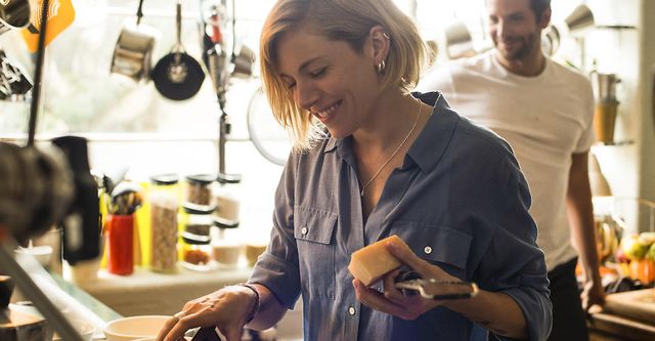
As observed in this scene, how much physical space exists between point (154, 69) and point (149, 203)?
0.51 meters

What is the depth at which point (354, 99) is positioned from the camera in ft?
4.93

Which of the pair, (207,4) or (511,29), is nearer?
(511,29)

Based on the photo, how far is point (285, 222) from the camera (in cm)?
173

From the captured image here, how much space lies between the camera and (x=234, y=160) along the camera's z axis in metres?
3.89

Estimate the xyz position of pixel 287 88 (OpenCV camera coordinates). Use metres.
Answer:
(-0.08, -0.16, 1.63)

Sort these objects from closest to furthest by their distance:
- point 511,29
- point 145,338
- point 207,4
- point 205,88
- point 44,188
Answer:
1. point 44,188
2. point 145,338
3. point 511,29
4. point 207,4
5. point 205,88

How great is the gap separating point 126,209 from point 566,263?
153 cm

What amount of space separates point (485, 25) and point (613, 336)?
1.78 m

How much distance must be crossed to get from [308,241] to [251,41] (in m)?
1.85

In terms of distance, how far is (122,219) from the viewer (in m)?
3.07

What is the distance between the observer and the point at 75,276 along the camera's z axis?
9.71ft

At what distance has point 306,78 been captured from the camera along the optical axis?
58.2 inches

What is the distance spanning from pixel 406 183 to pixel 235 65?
184 cm

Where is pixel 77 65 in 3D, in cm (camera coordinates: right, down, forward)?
(-109, -46, 368)

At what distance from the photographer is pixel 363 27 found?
1529mm

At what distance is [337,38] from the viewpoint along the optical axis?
1493mm

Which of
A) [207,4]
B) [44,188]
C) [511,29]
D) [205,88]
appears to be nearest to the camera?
[44,188]

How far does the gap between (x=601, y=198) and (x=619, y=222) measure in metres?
0.18

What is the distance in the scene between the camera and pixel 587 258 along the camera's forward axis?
295 centimetres

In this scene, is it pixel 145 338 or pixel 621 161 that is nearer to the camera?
pixel 145 338

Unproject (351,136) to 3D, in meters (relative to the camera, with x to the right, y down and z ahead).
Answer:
(0.05, -0.07, 1.67)

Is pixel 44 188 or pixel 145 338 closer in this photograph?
pixel 44 188
